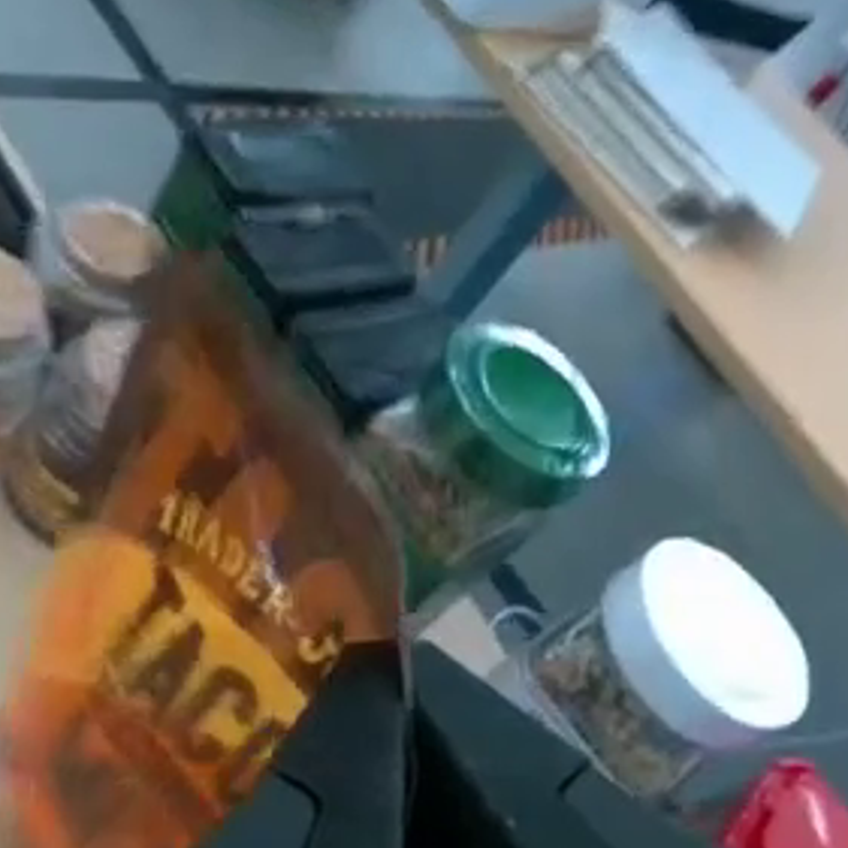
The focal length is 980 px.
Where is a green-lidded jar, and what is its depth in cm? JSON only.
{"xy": [487, 448], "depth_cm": 20.4}
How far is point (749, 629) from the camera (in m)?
0.206
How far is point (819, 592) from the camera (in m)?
2.185
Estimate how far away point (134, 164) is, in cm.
192.0
